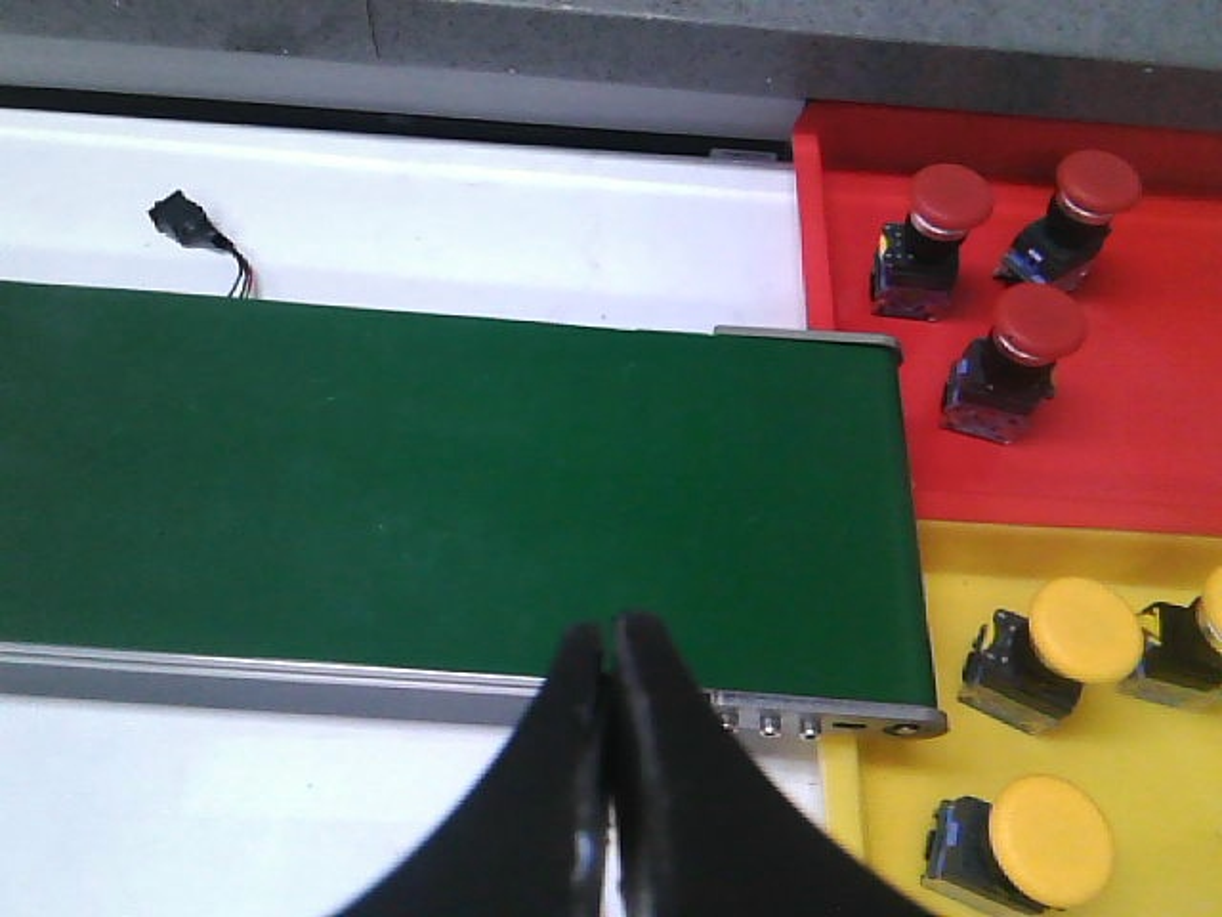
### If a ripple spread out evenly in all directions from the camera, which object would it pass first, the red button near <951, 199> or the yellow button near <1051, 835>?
the yellow button

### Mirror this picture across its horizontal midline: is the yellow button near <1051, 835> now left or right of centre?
right

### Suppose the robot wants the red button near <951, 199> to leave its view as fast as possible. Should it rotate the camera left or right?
left

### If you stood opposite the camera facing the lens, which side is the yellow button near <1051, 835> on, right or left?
left

